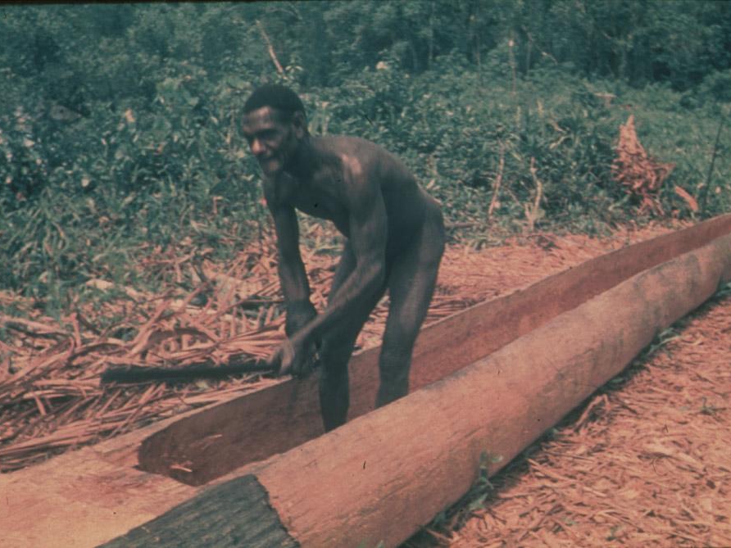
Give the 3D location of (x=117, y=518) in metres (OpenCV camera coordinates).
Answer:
(-0.65, 0.64, 1.88)

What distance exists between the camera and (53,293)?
476 cm

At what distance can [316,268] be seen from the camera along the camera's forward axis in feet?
17.4

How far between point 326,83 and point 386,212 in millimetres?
8060

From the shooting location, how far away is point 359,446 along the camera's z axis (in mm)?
2343

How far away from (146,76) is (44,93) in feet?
4.36

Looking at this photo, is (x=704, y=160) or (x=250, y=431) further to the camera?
(x=704, y=160)

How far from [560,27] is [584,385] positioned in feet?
42.3

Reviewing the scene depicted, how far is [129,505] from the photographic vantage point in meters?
1.95

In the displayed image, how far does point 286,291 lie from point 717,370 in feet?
10.1

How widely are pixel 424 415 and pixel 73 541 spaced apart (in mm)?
1285

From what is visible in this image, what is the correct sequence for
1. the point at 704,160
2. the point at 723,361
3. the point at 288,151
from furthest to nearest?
the point at 704,160
the point at 723,361
the point at 288,151

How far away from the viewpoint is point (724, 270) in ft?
19.5

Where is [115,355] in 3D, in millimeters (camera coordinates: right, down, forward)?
(-1352, 438, 3879)

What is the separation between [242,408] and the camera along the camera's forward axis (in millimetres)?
2994

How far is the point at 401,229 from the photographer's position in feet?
10.9

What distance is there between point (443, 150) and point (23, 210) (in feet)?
16.0

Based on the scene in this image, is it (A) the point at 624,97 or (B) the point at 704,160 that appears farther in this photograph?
(A) the point at 624,97

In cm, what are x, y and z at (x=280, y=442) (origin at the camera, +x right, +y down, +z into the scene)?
(-39, 77, 326)

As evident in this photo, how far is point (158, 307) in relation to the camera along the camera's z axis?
14.7 ft

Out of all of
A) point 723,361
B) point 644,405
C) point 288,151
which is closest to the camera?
point 288,151

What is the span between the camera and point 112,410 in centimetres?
349

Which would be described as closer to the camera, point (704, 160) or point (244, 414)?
point (244, 414)
